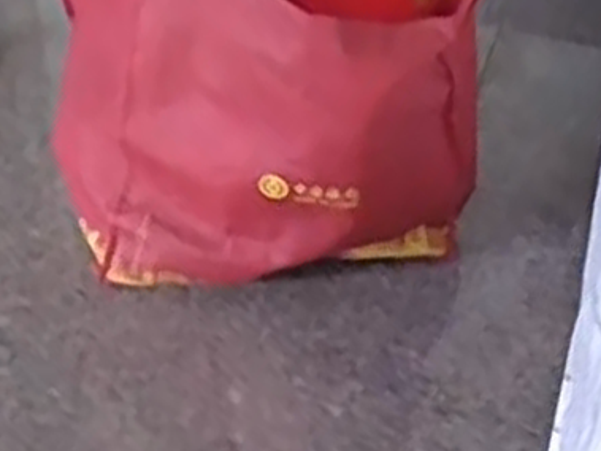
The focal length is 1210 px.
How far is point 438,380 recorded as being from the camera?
3.840 feet

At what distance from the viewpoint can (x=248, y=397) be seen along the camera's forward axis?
44.94 inches

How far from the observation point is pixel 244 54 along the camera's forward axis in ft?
3.550

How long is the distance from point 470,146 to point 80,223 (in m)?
0.414

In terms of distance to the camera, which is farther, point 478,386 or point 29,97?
point 29,97

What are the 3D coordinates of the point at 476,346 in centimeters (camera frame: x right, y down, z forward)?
(17.7, 12.2, 120.5)

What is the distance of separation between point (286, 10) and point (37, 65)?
2.174 ft

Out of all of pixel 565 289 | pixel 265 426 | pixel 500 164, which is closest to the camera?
pixel 265 426

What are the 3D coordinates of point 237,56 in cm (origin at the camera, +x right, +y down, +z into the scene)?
(-5.4, -14.7, 108.9)

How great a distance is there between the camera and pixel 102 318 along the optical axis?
4.042 ft

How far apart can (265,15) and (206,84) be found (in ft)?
0.341

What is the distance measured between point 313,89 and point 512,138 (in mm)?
456

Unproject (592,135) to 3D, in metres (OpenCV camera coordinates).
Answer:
(0.345, -0.107, 1.416)

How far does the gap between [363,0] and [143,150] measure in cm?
29.2

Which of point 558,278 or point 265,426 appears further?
point 558,278

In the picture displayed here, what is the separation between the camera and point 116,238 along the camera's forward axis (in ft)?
4.135

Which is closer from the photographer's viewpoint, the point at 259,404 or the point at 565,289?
the point at 259,404

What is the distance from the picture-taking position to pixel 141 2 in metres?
1.144

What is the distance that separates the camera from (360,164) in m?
1.202

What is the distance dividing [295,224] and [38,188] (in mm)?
355

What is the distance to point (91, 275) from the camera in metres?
1.286

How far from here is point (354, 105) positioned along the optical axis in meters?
1.115

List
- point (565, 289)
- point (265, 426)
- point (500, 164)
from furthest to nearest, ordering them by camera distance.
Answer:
point (500, 164) → point (565, 289) → point (265, 426)
